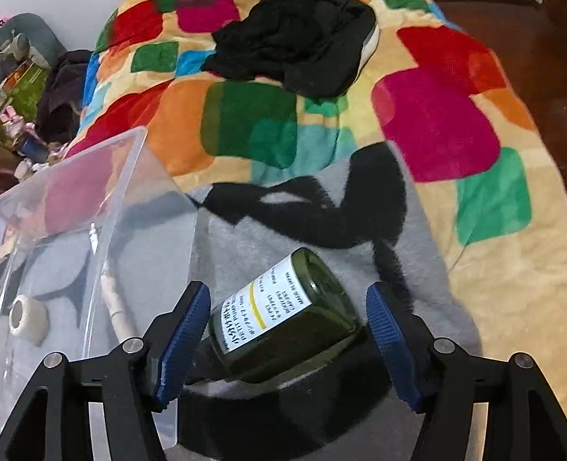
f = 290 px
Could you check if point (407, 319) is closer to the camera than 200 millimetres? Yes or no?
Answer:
Yes.
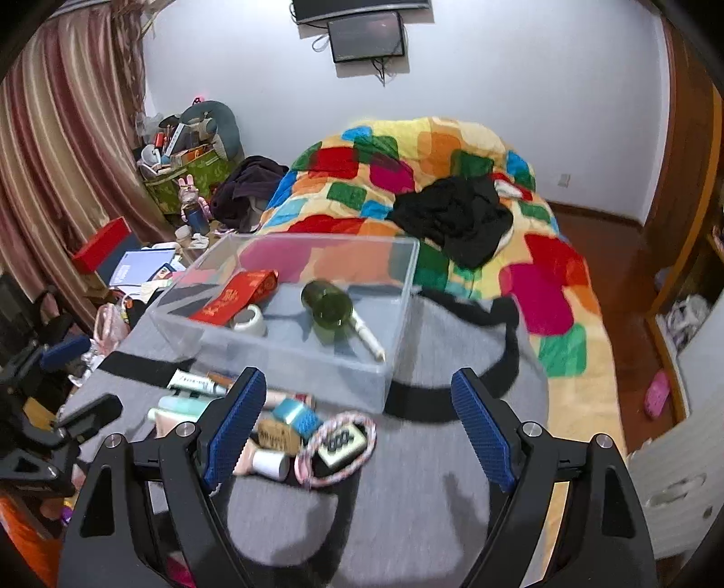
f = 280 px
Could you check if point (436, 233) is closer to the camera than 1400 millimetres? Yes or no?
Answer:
Yes.
